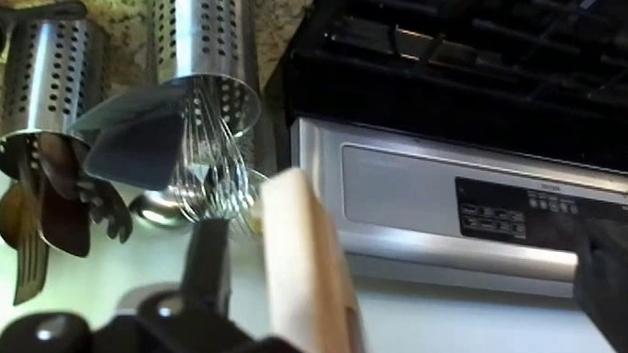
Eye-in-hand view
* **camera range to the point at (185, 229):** 0.748 m
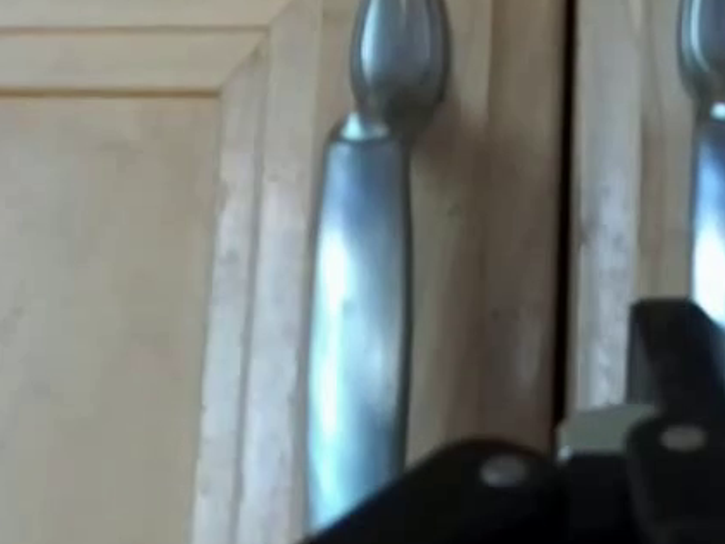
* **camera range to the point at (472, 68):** 0.196 m
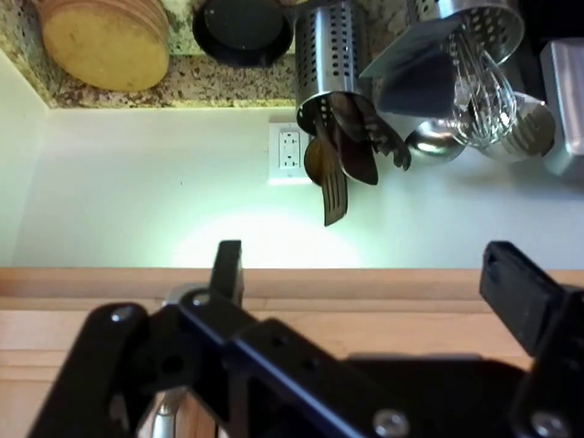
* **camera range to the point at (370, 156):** 0.599 m
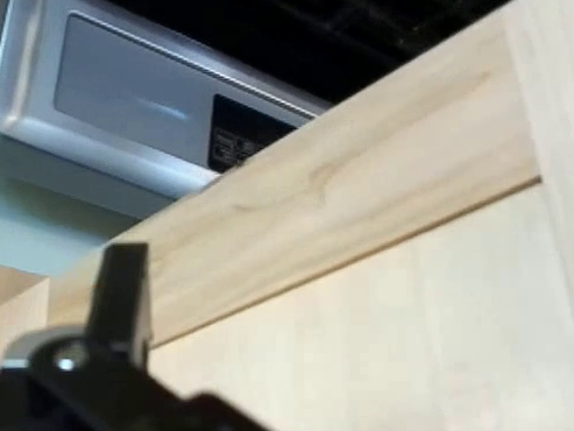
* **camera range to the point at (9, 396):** 0.111 m
